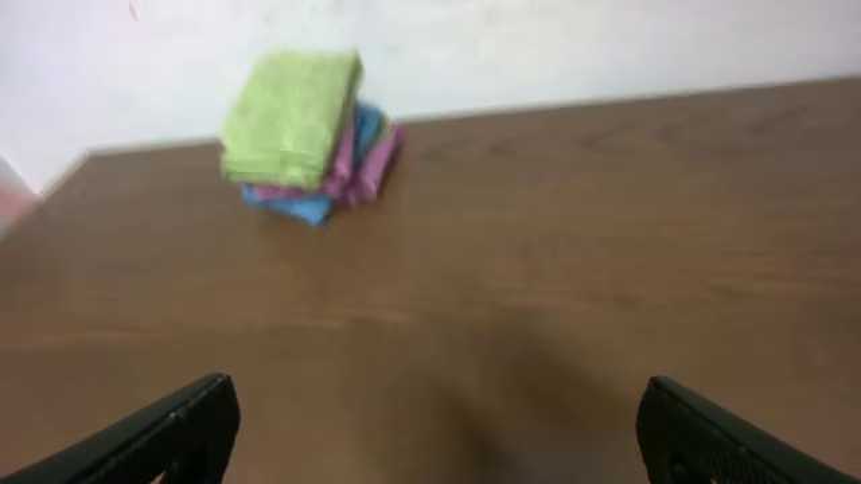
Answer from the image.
[request] Align with the folded cloth at pixel (291, 114): left or right?
[reply] left
[request] How far is it, along the gripper's heading, from the fingertips to the folded cloth at pixel (291, 114)?
[reply] 0.356 m
